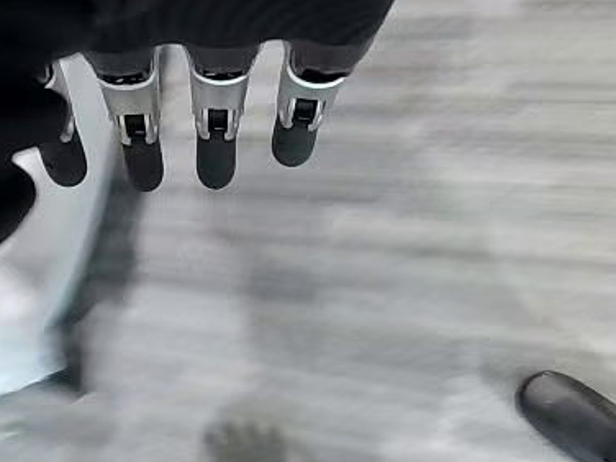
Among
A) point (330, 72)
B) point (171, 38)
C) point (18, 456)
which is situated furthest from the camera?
point (18, 456)

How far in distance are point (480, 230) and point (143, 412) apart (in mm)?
461

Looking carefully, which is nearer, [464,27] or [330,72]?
[330,72]

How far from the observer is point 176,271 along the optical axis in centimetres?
64.6

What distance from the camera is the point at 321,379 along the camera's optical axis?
0.630m

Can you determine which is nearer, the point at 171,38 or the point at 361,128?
the point at 171,38

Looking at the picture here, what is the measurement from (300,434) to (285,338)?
11.1 centimetres

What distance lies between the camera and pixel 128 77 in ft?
0.469

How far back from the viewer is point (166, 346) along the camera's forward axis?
0.635m

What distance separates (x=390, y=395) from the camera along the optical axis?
2.057 feet

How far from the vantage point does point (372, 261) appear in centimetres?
64.8

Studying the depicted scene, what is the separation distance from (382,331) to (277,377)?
135mm

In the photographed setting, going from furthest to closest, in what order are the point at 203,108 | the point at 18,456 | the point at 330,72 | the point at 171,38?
the point at 18,456 > the point at 203,108 > the point at 330,72 > the point at 171,38

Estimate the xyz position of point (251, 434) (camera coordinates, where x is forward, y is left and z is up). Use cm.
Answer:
(62.4, 6.9, -24.4)

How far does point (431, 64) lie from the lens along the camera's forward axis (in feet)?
2.265

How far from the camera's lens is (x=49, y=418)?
0.625 meters

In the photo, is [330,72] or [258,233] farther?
[258,233]

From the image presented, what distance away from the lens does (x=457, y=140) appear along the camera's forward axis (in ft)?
2.203

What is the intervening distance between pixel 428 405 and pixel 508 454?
0.091 meters

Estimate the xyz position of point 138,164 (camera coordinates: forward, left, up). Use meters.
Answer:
(0.231, 0.079, 0.031)

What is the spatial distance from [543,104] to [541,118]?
1.9cm

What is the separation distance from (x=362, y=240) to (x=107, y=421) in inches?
15.47

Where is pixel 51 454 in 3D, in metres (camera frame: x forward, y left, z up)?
(0.621, 0.326, -0.289)
